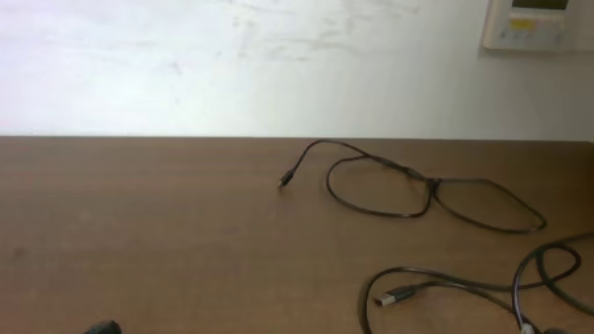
Farther one, pixel (407, 102) or pixel (454, 215)?
A: pixel (454, 215) B: pixel (407, 102)
=> B
whats closer to the camera pixel (592, 31) or pixel (281, 215)
A: pixel (281, 215) B: pixel (592, 31)
=> A
Who is nearer to the camera, pixel (483, 310) or pixel (322, 119)?
A: pixel (322, 119) B: pixel (483, 310)
=> B
